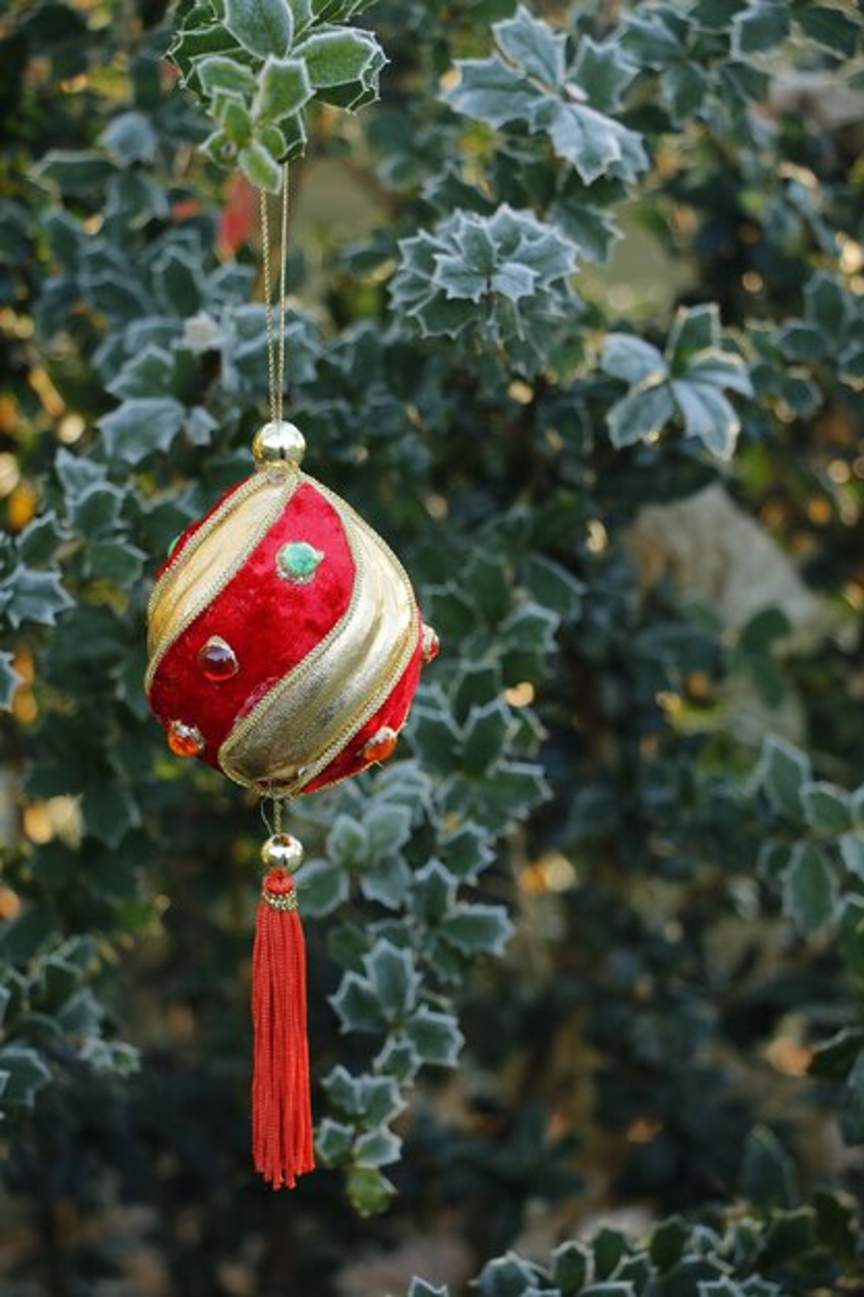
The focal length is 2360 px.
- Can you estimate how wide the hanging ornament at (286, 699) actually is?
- approximately 64 mm
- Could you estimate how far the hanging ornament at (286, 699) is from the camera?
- approximately 586 mm
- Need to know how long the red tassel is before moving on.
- approximately 83 mm
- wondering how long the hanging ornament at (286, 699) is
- approximately 254 mm
